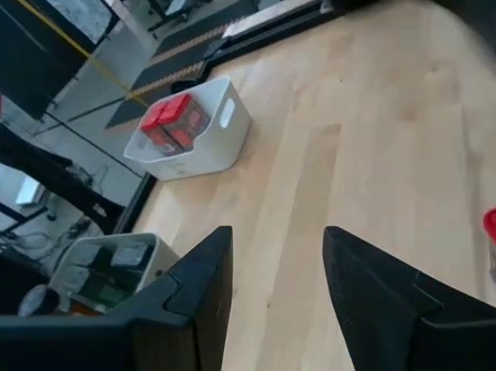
### Quick one: fingertip distance to the white bin at pixel [212, 156]?
(a) 0.935 meters
(b) 0.441 meters
b

